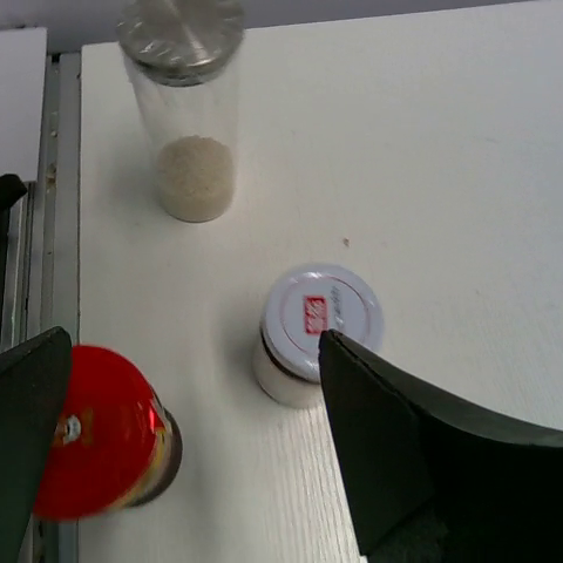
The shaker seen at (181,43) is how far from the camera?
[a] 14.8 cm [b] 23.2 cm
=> b
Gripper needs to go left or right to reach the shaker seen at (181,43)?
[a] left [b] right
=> a
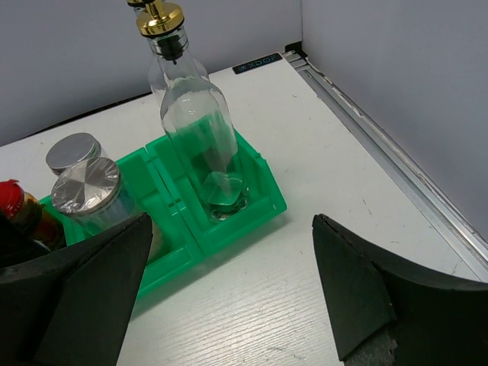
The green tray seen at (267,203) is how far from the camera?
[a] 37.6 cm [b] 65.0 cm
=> a
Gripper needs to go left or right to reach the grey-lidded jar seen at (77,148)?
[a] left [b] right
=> a
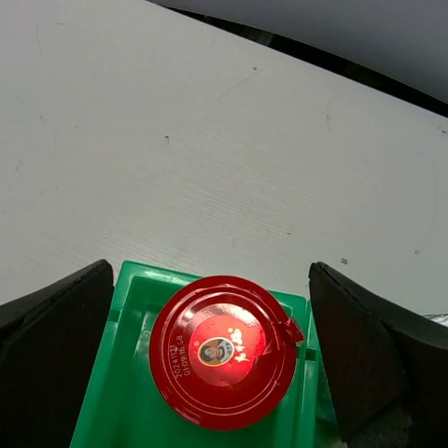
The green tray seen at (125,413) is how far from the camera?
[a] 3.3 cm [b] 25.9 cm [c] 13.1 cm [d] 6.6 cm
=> b
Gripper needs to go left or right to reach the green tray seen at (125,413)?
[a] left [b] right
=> a
